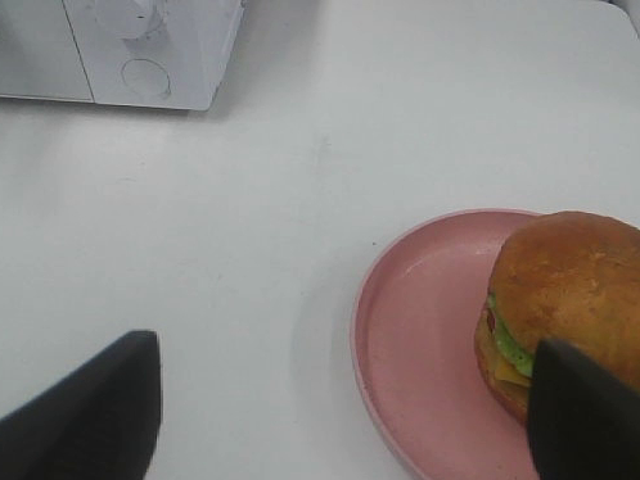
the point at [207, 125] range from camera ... 53.0 centimetres.
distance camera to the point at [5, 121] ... 53.1 centimetres.
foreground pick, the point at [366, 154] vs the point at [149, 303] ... The point at [149, 303].
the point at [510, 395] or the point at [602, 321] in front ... The point at [602, 321].
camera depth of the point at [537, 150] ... 51.7 centimetres.
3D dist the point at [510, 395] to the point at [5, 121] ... 43.8 centimetres.
